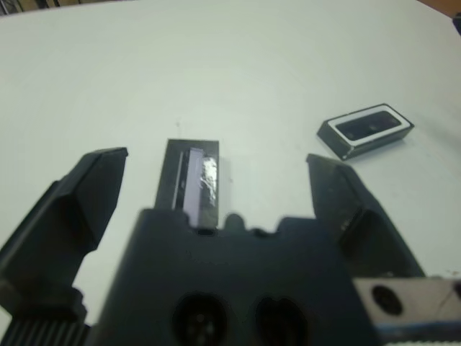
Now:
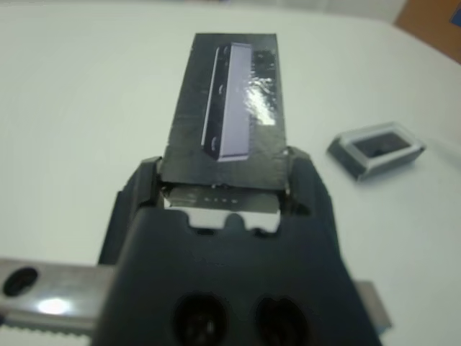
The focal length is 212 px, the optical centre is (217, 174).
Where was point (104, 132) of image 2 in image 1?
[120, 129]
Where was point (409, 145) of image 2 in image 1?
[399, 124]
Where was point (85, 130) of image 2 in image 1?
[105, 128]
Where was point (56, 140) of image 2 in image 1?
[83, 139]
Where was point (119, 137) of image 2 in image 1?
[133, 133]
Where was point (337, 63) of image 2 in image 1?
[339, 41]
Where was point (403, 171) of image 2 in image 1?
[392, 149]
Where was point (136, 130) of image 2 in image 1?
[147, 125]
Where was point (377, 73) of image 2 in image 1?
[381, 49]
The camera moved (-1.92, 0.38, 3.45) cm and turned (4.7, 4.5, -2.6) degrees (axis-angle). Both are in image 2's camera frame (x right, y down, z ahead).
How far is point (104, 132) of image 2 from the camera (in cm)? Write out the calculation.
Match in image 1: (120, 129)
Lens distortion: small
With the camera's turn undone = (120, 129) rotated by (-4.7, -4.5, 2.6) degrees = (103, 141)
Parallax in y = 141 - 132 = 9 px, too small to triangulate
Estimated depth ~ 21.3 cm
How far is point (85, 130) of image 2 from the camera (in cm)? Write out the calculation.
Match in image 1: (105, 128)
Lens distortion: small
With the camera's turn undone = (105, 128) rotated by (-4.7, -4.5, 2.6) degrees = (87, 139)
Parallax in y = 139 - 130 = 9 px, too small to triangulate
Estimated depth ~ 21.1 cm
